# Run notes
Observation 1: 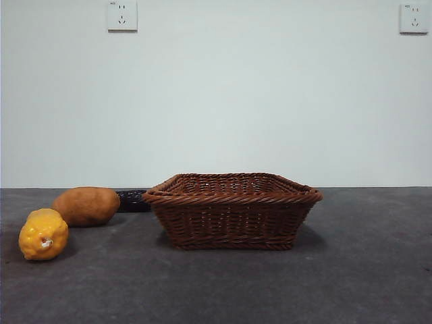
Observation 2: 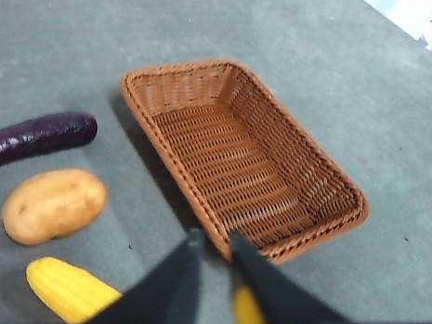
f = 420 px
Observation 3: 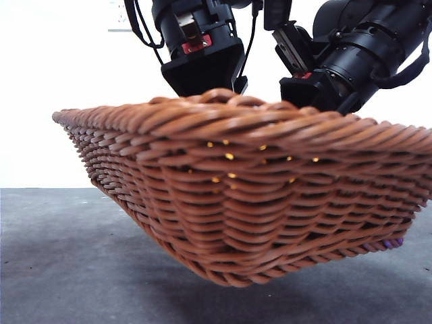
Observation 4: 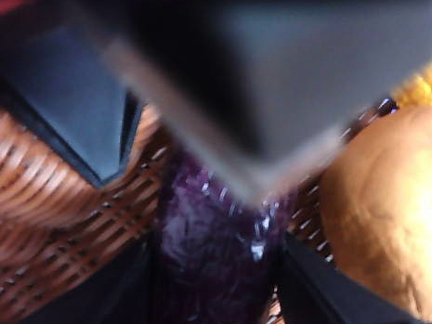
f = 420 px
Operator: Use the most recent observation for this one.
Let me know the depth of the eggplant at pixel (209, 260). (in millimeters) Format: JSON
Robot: {"value_mm": 98}
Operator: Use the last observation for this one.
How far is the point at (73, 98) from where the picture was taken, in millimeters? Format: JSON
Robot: {"value_mm": 102}
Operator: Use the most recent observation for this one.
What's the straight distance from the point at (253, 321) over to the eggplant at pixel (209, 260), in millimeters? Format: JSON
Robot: {"value_mm": 20}
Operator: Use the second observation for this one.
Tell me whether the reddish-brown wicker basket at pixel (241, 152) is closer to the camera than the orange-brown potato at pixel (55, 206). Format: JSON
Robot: {"value": false}
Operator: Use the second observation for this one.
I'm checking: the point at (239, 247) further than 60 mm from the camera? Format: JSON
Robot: {"value": true}
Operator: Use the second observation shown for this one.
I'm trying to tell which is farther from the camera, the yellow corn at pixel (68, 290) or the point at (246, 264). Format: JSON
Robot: {"value": "yellow corn at pixel (68, 290)"}
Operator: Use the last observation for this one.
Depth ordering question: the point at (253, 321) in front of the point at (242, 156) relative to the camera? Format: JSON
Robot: {"value": false}
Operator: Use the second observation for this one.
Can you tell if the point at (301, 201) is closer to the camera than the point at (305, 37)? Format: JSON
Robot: {"value": true}
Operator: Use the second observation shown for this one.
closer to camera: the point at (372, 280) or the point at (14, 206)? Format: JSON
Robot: {"value": "point at (14, 206)"}
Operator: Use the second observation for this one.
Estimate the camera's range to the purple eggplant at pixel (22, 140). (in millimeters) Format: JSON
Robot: {"value_mm": 442}
